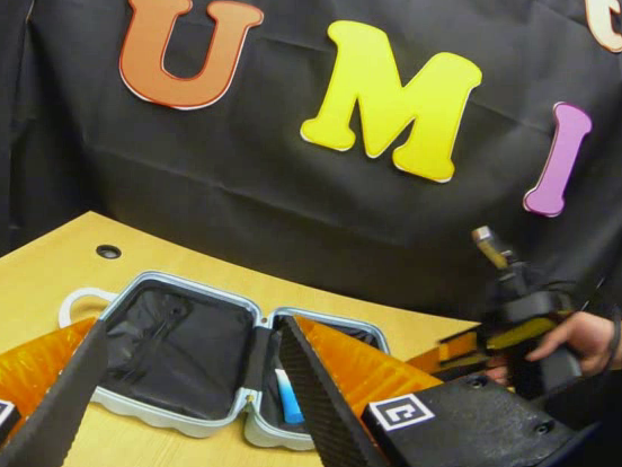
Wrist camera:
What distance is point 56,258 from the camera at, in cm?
about 53.4 cm
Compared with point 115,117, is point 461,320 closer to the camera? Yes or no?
no
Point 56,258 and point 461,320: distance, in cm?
about 96.3 cm
